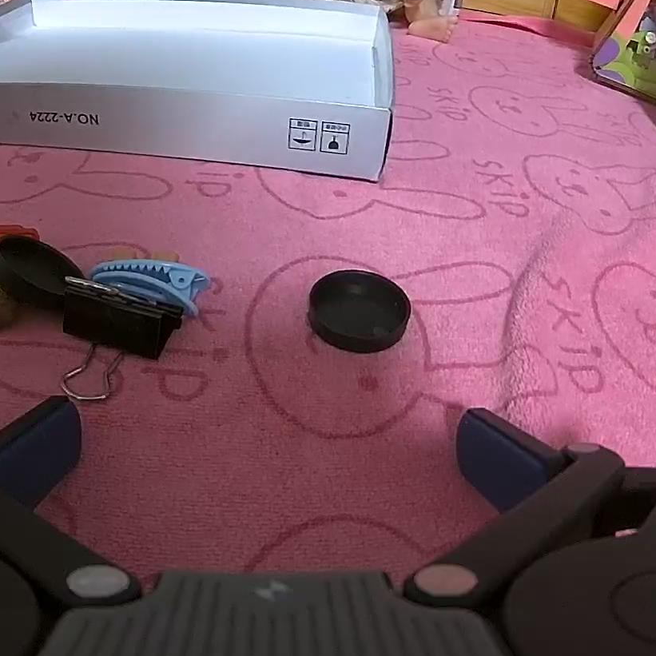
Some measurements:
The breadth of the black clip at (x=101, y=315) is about 18 millimetres.
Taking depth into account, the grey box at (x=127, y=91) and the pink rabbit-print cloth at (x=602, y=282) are 223 millimetres apart.
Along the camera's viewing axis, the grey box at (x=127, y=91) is 257 millimetres out.
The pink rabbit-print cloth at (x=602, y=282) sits 222 millimetres from the camera.
